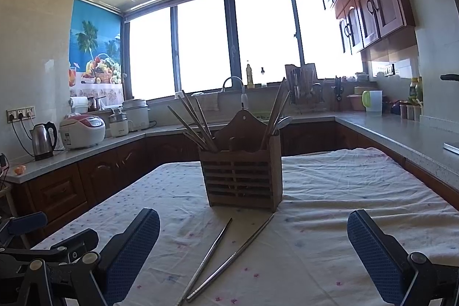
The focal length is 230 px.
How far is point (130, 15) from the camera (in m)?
2.149
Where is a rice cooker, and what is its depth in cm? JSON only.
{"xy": [81, 130], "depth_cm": 110.8}
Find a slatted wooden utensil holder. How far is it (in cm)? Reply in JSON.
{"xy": [242, 174], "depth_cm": 40.8}
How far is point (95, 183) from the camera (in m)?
1.086
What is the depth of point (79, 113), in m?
1.485
